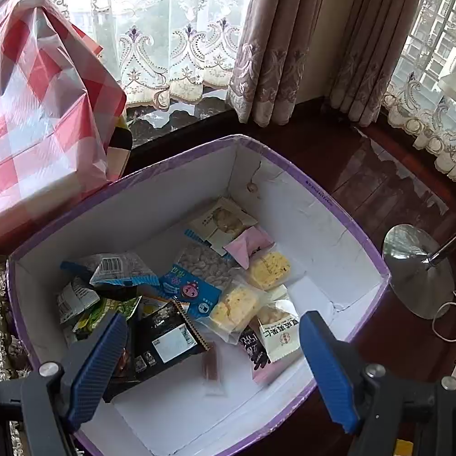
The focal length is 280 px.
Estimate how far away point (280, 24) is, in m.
0.737
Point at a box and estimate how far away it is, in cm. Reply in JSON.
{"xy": [164, 430], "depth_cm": 24.6}
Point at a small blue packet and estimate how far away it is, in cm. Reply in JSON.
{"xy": [180, 284], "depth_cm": 31.5}
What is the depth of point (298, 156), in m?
1.296
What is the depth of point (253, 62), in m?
0.882
